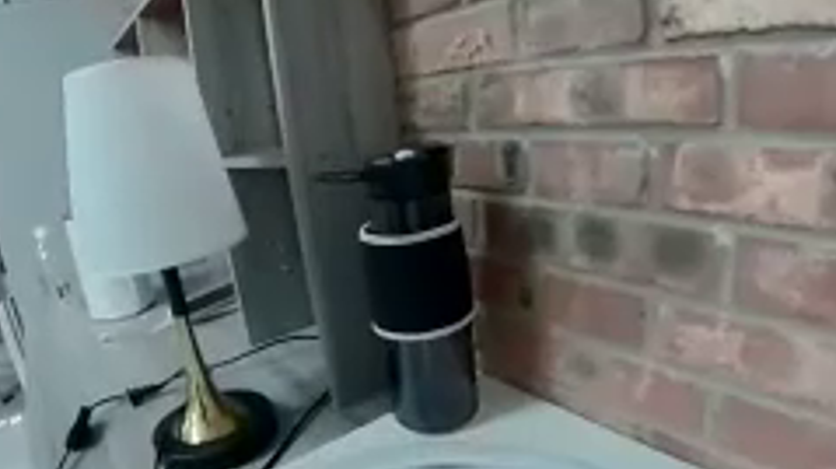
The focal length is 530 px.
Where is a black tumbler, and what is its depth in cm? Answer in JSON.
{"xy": [418, 250], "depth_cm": 41.7}
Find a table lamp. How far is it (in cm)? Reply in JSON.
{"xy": [152, 194], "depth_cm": 39.3}
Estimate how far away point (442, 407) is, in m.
0.466
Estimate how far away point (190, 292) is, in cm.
100.9
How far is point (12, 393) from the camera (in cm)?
214.3
